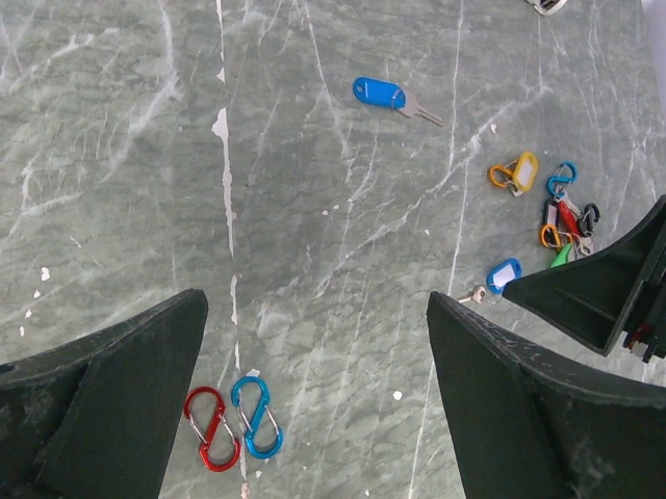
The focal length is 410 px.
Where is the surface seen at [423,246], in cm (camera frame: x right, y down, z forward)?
(7.4, -0.4, 33.3)

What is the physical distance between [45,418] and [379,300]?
253 mm

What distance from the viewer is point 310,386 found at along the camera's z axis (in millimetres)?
273

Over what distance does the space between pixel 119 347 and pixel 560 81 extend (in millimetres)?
522

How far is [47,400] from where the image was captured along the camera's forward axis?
0.07m

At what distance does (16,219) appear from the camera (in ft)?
0.70

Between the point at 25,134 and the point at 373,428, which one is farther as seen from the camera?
the point at 373,428

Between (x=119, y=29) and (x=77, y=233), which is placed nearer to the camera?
(x=77, y=233)

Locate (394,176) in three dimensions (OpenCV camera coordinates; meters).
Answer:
(0.051, -0.062, 0.330)

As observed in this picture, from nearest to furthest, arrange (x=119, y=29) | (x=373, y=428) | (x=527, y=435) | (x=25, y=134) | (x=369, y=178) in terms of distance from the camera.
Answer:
(x=527, y=435), (x=25, y=134), (x=119, y=29), (x=373, y=428), (x=369, y=178)

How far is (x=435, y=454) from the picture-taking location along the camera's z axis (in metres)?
0.31

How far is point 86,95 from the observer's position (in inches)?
9.33

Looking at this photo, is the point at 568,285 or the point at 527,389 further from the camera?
the point at 568,285

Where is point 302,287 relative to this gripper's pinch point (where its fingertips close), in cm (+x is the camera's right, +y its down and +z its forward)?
(-2.2, 0.5, 13.1)

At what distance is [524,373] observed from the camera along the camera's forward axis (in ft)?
0.25

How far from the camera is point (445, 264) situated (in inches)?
13.42

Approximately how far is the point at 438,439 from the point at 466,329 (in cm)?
24.6

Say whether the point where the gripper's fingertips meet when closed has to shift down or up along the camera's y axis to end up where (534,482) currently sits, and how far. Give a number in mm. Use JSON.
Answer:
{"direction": "down", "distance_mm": 23}

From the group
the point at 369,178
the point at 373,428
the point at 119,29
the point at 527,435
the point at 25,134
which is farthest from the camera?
the point at 369,178

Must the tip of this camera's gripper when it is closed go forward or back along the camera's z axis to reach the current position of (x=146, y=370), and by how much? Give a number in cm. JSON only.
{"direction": "back", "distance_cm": 4.5}

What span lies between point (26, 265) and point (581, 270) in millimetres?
328

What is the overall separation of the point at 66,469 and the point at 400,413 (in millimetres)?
259

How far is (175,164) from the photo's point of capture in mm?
254

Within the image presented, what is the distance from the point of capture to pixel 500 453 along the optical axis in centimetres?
8.4

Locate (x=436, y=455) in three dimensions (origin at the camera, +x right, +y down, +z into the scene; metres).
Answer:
(0.080, 0.156, 0.310)

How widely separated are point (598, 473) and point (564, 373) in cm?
2.2

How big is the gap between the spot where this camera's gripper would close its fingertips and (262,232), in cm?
13.7
